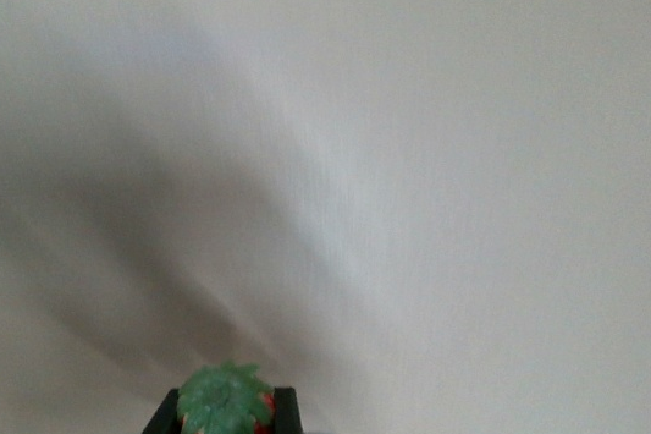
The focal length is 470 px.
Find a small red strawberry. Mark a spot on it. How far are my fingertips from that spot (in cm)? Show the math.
Where the fingertips would meet: pixel (232, 430), depth: about 16.4 cm
Small red strawberry: pixel (225, 426), depth: about 11.9 cm
Forward = object depth - fingertip depth = 11.9 - 16.4 = -4.5 cm
Right of the fingertips: about 0.1 cm
Down from the fingertips: about -1.7 cm
Distance = sqrt(forward^2 + right^2 + down^2) = sqrt((-4.5)^2 + 0.1^2 + (-1.7)^2) = 4.8 cm
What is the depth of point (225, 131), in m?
0.158
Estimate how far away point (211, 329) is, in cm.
16.7
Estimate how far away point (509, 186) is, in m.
0.167
